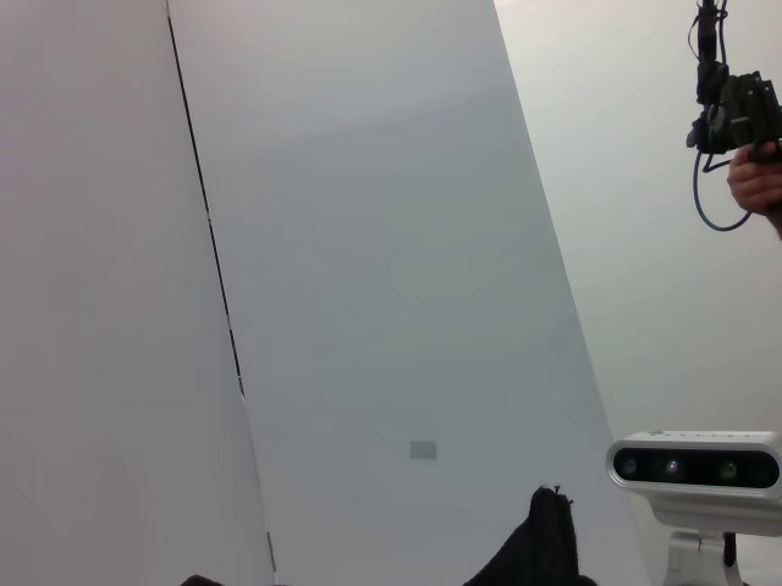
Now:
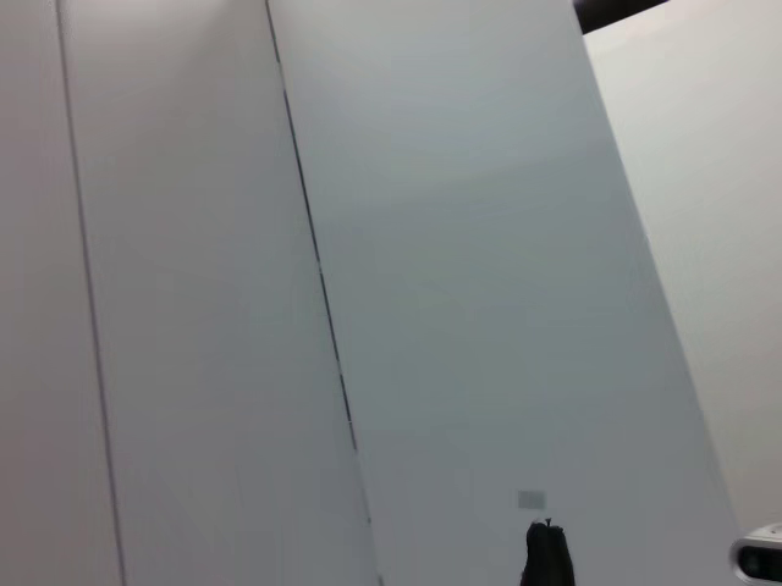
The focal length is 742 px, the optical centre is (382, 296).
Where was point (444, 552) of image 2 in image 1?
[338, 508]
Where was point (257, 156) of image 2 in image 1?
[136, 91]
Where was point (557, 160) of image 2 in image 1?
[458, 107]
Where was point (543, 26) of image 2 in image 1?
out of view
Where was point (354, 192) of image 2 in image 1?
[246, 134]
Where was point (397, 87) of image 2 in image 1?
[292, 22]
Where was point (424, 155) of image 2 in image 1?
[321, 97]
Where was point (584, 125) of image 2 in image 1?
[485, 71]
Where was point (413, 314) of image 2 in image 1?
[309, 266]
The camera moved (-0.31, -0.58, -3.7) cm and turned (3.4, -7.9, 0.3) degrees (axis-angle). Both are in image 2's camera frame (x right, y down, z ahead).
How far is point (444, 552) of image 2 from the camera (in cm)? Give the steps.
Match in image 1: (338, 508)
Lens distortion: small
Without the rotation = (338, 508) rotated by (-3.4, 7.9, -0.3) degrees = (442, 557)
Parallax in y = 557 - 552 = 5 px, too small to triangulate
Estimated depth ≈ 88.1 cm
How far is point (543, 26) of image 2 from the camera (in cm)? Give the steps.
Match in image 1: out of view, so can't triangulate
Estimated depth ≈ 95.5 cm
